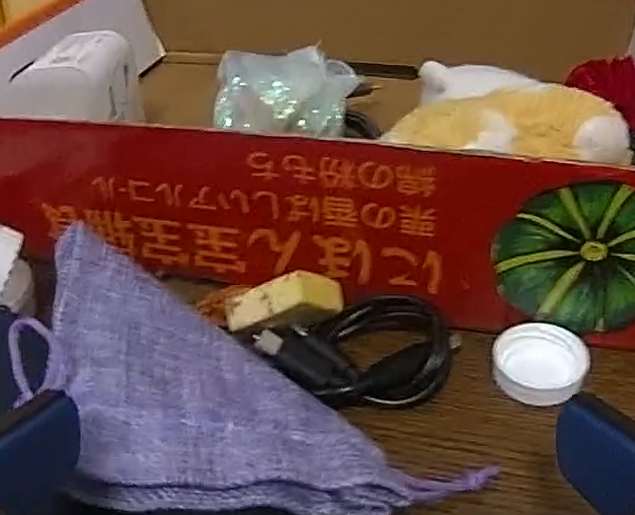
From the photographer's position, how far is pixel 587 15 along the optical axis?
0.382 m

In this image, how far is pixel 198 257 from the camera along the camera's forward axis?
0.867ft

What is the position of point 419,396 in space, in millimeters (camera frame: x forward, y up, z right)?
(222, -43, 31)

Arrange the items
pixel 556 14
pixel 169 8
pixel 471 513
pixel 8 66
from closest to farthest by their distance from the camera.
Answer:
1. pixel 471 513
2. pixel 8 66
3. pixel 556 14
4. pixel 169 8

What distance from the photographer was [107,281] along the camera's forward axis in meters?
0.219

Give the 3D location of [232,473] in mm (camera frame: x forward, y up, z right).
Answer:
(166, -50, -20)

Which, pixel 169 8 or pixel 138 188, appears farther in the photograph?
pixel 169 8

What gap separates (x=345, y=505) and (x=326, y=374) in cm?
5.5

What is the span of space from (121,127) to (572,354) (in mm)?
165

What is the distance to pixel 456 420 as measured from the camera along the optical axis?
0.219 m

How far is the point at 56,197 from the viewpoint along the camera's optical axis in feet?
0.879

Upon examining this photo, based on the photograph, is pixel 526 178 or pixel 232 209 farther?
pixel 232 209

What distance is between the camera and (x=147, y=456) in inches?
6.56

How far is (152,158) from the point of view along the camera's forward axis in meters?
0.242

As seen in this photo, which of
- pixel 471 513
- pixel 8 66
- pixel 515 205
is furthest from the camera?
pixel 8 66

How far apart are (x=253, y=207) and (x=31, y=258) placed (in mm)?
117

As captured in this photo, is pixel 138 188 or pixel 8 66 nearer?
pixel 138 188

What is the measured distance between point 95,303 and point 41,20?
236mm

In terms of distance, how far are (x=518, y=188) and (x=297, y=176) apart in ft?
0.224

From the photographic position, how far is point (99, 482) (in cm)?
16.4

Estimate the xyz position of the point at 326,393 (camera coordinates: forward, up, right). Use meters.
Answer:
(0.219, -0.041, 0.003)

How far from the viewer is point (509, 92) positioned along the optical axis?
0.863 ft
